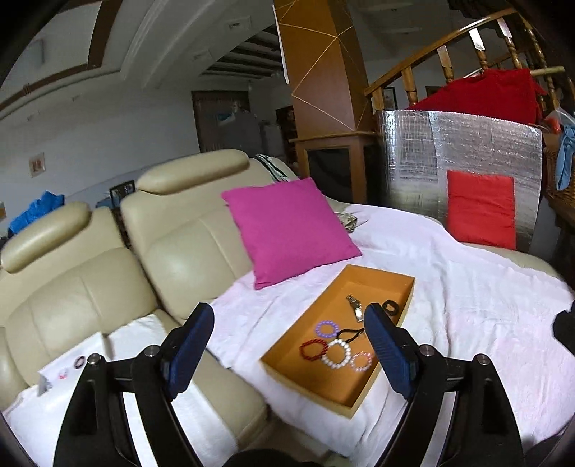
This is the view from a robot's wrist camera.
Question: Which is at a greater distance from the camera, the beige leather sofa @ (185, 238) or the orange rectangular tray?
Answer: the beige leather sofa

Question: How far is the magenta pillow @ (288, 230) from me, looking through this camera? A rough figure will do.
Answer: 0.71 meters

